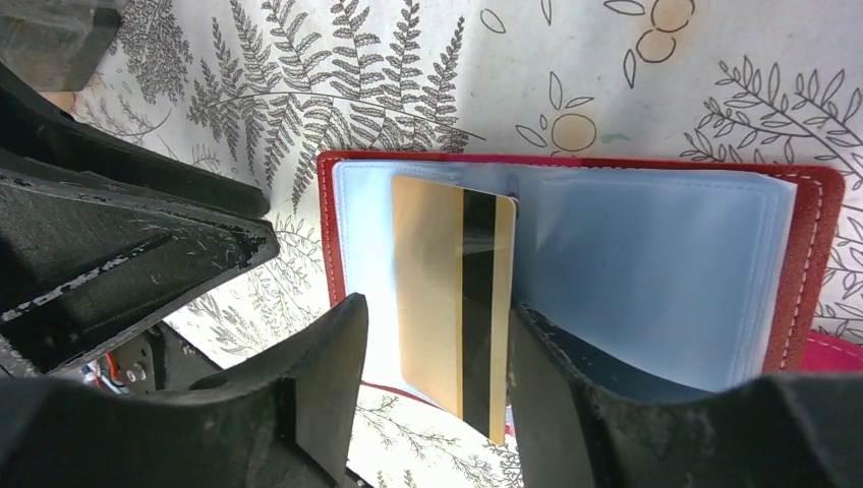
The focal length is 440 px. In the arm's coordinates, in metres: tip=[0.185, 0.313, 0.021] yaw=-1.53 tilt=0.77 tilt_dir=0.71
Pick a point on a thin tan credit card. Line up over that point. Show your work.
Thin tan credit card: at (454, 223)
Spot straight below the gripper: (434, 302)
Error right in the picture: about 0.009 m
Error up in the picture: about 0.029 m
Picture right, in the arm's axes = (cos(yaw), sin(yaw)) = (cos(-1.53), sin(-1.53)) = (0.041, -0.999)
Picture up, in the arm's axes = (-sin(yaw), cos(yaw)) = (0.999, 0.041)
Move = error right * picture right + error up * picture up = 0.009 * (0.041, -0.999) + 0.029 * (0.999, 0.041) = (0.029, -0.008) m
Target = tip + move = (0.185, 0.313) + (0.029, -0.008) = (0.214, 0.305) m
Distance to move = sqrt(0.029^2 + (-0.008)^2) = 0.030 m
Lined up to begin with (within 0.02 m)? 0.030 >= 0.02, so no
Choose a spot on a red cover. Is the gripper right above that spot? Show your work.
Red cover: at (819, 180)
Spot straight below the gripper: (434, 302)
Error right in the picture: about 0.096 m
Error up in the picture: about 0.045 m
Picture right, in the arm's axes = (cos(yaw), sin(yaw)) = (cos(-1.53), sin(-1.53)) = (0.041, -0.999)
Picture up, in the arm's axes = (-sin(yaw), cos(yaw)) = (0.999, 0.041)
Move = error right * picture right + error up * picture up = 0.096 * (0.041, -0.999) + 0.045 * (0.999, 0.041) = (0.049, -0.094) m
Target = tip + move = (0.185, 0.313) + (0.049, -0.094) = (0.234, 0.219) m
Distance to move = sqrt(0.049^2 + (-0.094)^2) = 0.106 m
Lined up (within 0.02 m)? 0.106 >= 0.02, so no
